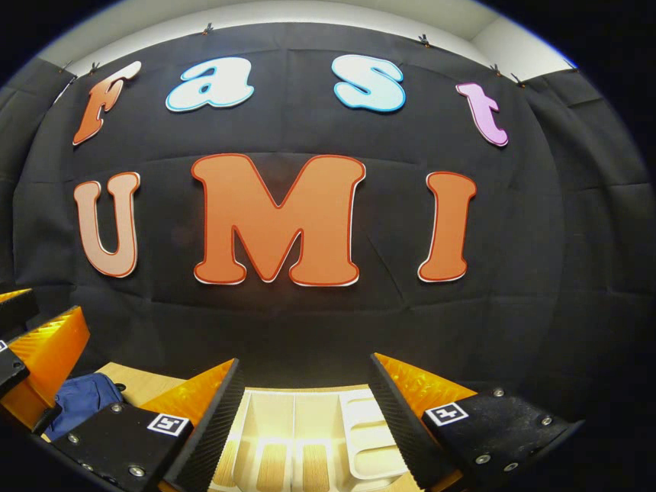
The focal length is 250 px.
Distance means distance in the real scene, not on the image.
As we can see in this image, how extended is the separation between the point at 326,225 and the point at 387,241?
0.15 metres

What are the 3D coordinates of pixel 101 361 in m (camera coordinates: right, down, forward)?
(-0.697, 0.412, 0.420)

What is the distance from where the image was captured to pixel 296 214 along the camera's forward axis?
0.50 m

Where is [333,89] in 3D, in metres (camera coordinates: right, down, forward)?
(0.032, -0.450, 0.499)

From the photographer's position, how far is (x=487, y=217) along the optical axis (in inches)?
23.71

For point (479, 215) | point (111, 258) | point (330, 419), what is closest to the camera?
point (330, 419)

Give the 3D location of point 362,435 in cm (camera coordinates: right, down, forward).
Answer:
(7.2, 34.0, 27.5)

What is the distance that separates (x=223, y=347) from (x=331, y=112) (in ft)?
2.34

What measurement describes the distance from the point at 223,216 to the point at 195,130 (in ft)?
0.84

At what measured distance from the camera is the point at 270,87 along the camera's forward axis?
1.555ft

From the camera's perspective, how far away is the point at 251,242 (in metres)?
0.49

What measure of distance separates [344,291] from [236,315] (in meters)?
0.26

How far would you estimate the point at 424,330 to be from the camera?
61.7 centimetres

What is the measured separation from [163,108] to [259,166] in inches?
13.89

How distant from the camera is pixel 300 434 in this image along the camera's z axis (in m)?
0.35

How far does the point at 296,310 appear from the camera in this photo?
54.2 cm

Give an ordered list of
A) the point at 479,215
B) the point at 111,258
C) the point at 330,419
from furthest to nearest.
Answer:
the point at 479,215 > the point at 111,258 > the point at 330,419

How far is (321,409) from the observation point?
0.36 metres

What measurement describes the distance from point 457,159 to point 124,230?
885 mm

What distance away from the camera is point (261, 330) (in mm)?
538

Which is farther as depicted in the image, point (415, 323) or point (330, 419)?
point (415, 323)

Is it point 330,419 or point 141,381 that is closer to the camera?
point 330,419

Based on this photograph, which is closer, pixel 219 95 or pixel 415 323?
pixel 219 95
